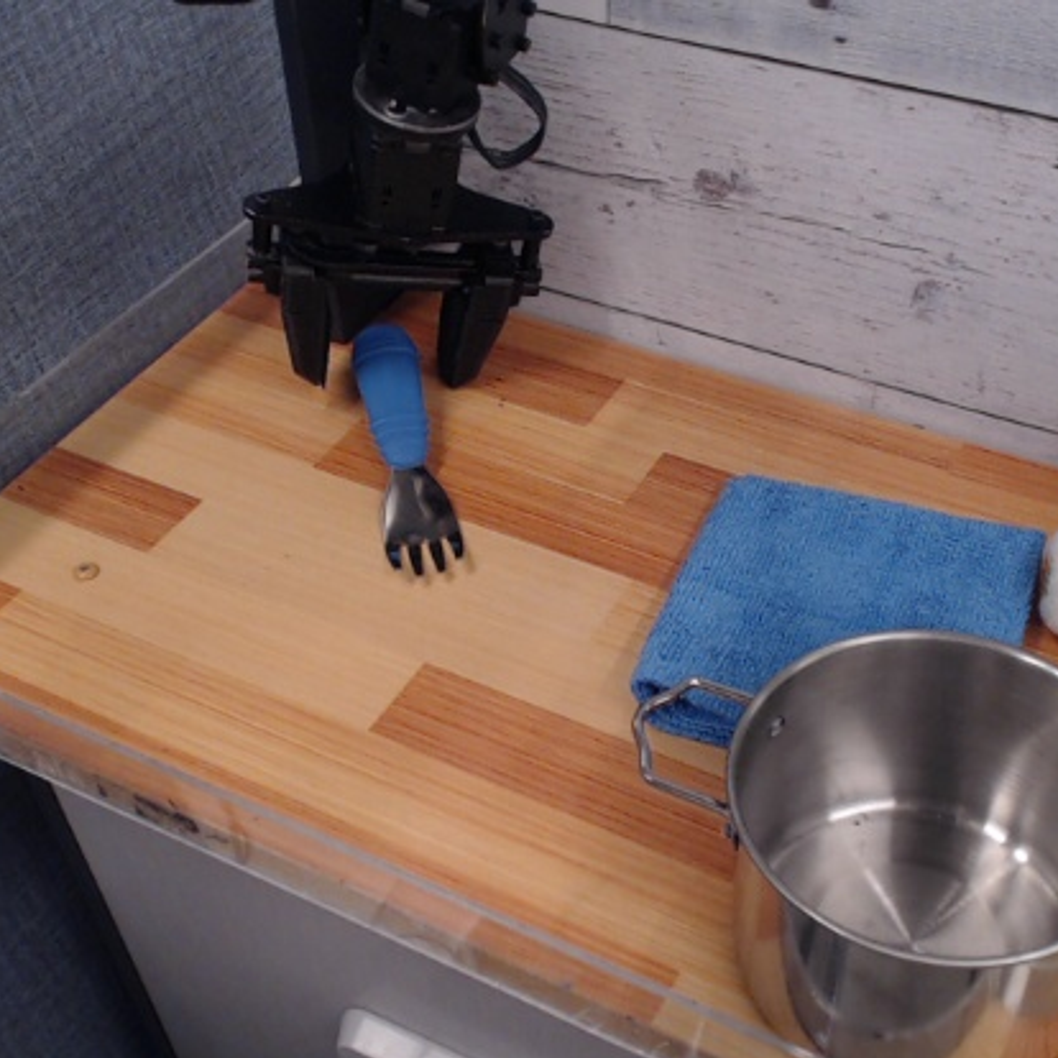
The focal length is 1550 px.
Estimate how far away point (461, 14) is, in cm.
46.5
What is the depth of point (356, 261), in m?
0.532
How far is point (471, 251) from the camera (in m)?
0.550
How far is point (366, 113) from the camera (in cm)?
48.3
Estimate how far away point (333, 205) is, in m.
0.520
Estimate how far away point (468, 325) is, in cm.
55.6
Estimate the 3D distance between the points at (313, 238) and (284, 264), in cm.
2.2
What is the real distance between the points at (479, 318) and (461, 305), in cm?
2.1
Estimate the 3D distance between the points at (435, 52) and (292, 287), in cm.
9.7
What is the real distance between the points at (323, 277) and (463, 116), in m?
0.075
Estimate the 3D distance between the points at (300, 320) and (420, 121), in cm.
8.7
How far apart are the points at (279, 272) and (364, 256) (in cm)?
2.9
